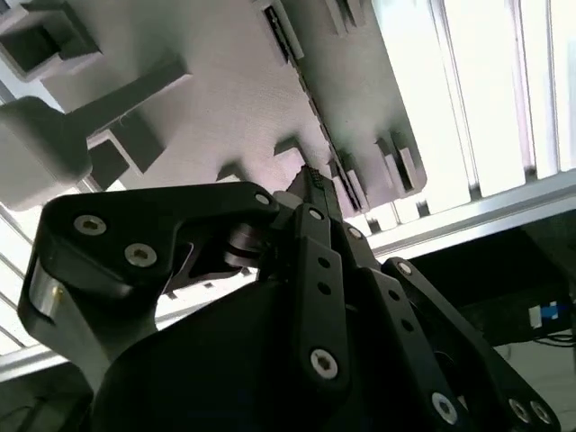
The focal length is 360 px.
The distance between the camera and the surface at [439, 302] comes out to 0.111 m.
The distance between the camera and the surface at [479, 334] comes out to 0.102 m.
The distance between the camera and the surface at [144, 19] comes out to 0.209 m.
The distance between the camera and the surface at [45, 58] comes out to 0.203 m.
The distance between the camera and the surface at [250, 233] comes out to 0.113 m.
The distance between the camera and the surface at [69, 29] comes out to 0.205 m.
